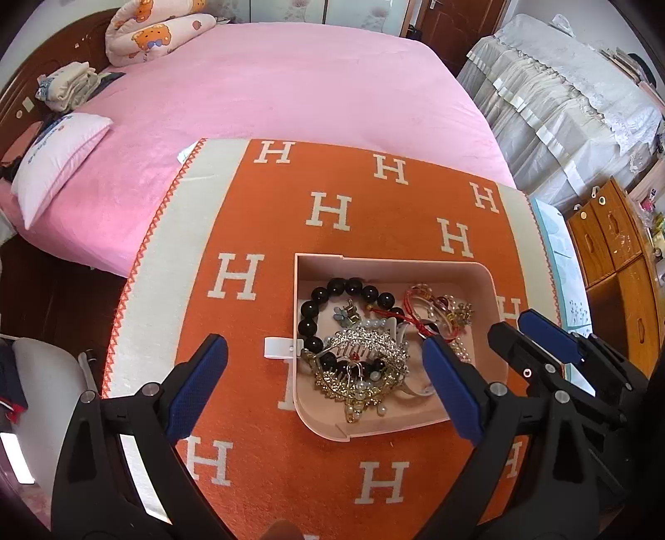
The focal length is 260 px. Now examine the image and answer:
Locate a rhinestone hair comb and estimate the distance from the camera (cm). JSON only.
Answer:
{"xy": [370, 345], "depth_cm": 16.8}

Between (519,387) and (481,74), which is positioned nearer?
(519,387)

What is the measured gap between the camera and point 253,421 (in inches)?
6.75

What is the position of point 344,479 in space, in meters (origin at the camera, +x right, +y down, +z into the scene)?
(0.015, 0.180, 0.155)

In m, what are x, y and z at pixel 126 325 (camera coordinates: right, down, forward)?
(-0.195, 0.062, 0.188)

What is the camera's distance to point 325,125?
1.786ft

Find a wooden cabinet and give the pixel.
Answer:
(615, 258)

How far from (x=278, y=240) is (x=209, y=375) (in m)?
0.171

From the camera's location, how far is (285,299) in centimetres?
22.2

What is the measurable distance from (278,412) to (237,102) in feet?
2.349

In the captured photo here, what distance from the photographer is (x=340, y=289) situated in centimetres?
21.6

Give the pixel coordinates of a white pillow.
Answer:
(58, 158)

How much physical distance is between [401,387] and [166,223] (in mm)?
281

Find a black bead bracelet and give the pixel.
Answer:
[353, 287]

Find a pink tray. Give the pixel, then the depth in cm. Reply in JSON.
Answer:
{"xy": [395, 270], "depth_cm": 21.0}

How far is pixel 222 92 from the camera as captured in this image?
60.2cm

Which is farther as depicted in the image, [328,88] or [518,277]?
[328,88]

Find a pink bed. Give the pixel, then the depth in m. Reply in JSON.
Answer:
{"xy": [312, 83], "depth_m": 0.650}

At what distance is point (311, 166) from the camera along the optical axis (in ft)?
0.974

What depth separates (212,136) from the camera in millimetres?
501

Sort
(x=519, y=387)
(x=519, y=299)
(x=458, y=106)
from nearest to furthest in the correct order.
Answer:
(x=519, y=387) < (x=519, y=299) < (x=458, y=106)

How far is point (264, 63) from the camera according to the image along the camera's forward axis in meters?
0.726

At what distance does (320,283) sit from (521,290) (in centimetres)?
25.2
